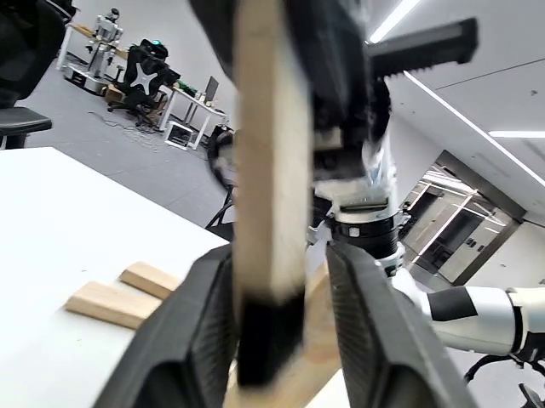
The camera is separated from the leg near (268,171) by 7 cm.
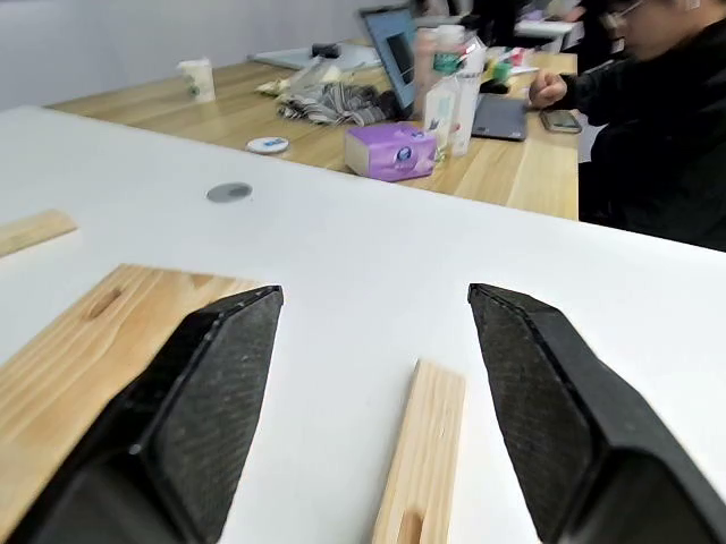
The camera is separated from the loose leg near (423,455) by 20 cm.
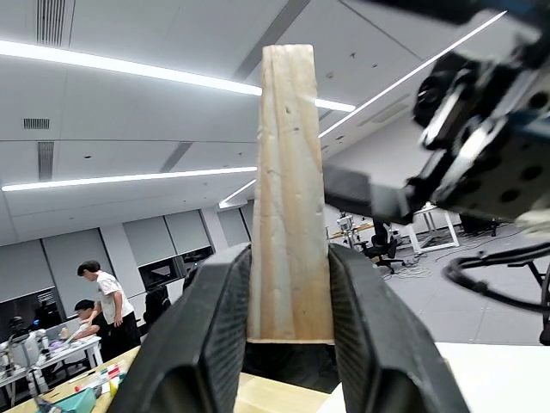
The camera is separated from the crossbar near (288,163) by 10 cm.
